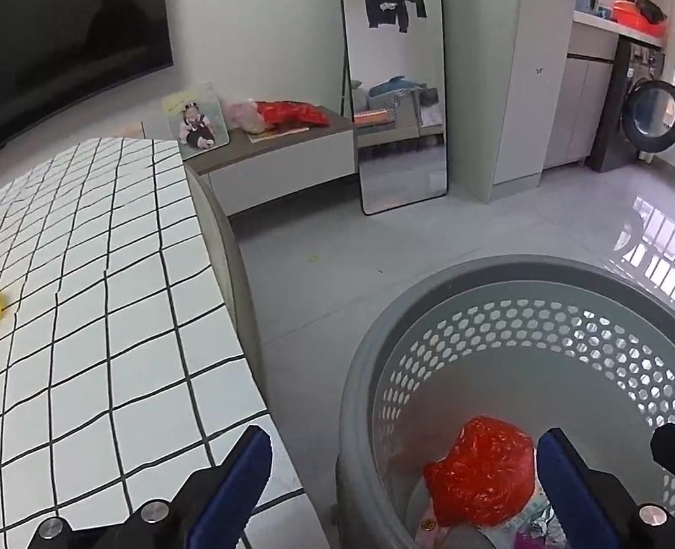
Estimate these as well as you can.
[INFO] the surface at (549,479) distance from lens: 0.09 m.
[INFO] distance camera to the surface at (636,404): 0.25 m.
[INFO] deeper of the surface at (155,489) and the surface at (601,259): The surface at (601,259).
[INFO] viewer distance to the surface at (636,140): 1.72 m.
